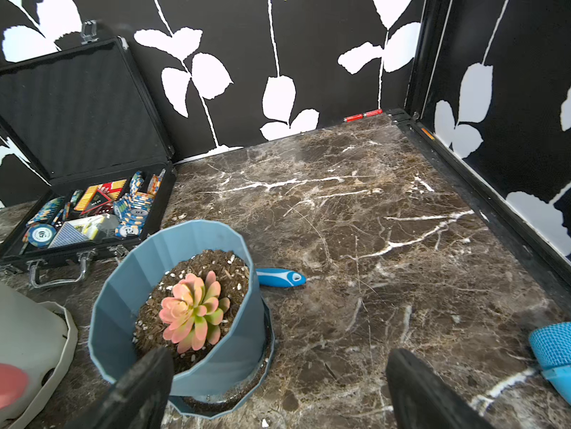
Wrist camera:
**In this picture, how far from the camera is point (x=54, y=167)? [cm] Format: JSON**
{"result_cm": 51}

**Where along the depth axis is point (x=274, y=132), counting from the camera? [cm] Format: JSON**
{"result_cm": 58}

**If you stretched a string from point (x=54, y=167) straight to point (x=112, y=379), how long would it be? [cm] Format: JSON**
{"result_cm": 57}

